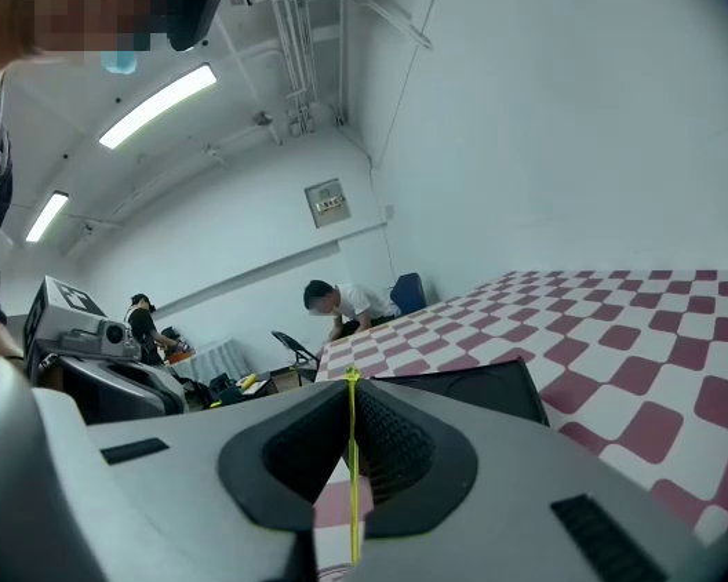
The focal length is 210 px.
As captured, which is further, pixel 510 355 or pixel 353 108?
pixel 353 108

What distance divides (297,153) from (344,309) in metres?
2.236

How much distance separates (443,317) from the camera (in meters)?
0.737

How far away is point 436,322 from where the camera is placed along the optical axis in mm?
727

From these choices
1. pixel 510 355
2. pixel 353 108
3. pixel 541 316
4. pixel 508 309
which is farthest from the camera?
pixel 353 108

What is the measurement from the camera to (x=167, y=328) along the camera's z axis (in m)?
2.313

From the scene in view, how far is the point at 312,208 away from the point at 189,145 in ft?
6.314

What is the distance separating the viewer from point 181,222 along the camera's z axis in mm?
2273

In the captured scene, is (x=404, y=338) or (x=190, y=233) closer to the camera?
(x=404, y=338)

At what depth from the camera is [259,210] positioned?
241.0 centimetres

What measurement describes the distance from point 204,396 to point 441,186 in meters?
3.359

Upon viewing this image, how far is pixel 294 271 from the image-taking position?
8.603ft

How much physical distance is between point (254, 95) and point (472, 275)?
100.56 inches

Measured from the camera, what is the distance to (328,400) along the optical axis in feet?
0.311

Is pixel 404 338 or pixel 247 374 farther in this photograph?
pixel 247 374

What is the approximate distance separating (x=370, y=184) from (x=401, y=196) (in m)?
0.792

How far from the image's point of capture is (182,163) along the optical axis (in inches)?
73.55

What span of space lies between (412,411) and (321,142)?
3.162 metres

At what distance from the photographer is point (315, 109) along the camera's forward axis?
6.669 ft

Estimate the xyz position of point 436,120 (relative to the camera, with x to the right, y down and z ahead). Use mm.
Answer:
(446, -1009, 990)

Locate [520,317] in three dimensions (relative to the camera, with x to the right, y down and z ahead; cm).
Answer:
(43.2, 7.9, 50.3)

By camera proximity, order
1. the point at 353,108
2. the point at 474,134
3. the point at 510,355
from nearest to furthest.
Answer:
the point at 510,355 → the point at 474,134 → the point at 353,108

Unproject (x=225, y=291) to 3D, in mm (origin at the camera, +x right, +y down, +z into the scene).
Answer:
(-1890, 29, 2522)
